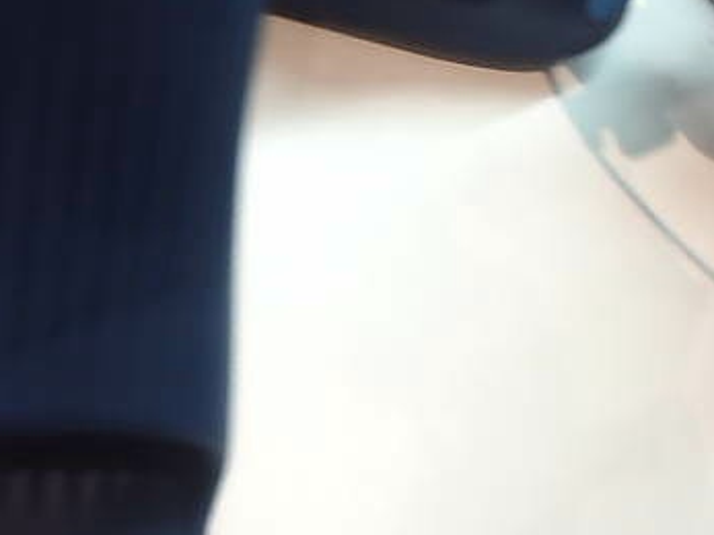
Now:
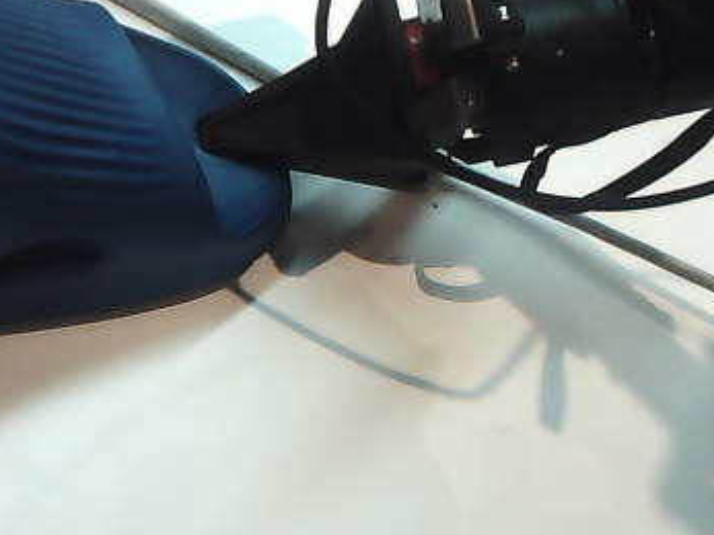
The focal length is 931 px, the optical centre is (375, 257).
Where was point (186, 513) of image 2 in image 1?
[492, 250]
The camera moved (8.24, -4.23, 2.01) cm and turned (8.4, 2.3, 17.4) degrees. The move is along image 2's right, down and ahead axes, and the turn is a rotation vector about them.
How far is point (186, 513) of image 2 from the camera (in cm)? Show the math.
In image 1: (492, 250)
Lens distortion: small
Corrected for the turn = (492, 250) rotated by (-8.4, -2.3, -17.4) degrees = (469, 356)
Shift in x = 469 - 186 = 283 px
Pixels from centre = 469 - 375 = 94 px
Depth = (focal length * move right - pixels from centre * move ahead) / shift = (931 * 8.24 - 94 * 2.01) / 283 = (7671.44 - 188.94) / 283 = 7482.5 / 283 = 26.4 cm
